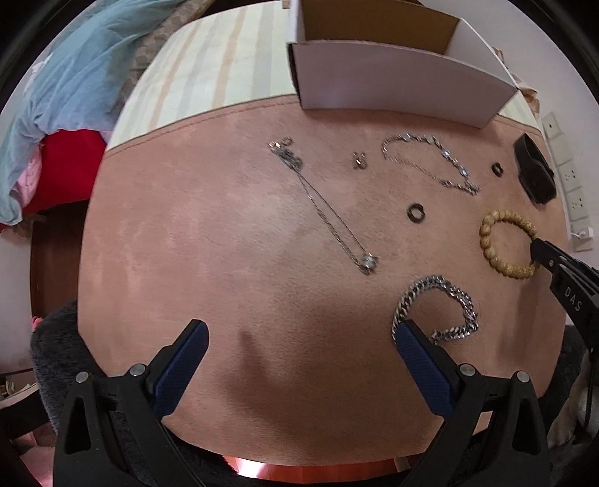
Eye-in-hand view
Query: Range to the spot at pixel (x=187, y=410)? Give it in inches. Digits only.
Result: 5.9
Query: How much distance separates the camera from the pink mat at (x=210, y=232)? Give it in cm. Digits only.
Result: 16.1
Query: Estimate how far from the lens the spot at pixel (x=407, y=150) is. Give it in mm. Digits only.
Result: 153
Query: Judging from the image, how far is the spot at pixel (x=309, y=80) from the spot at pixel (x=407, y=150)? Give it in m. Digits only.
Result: 0.091
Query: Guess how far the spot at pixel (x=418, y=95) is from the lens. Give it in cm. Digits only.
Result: 12.9
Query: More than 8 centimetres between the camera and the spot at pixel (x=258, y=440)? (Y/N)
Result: Y
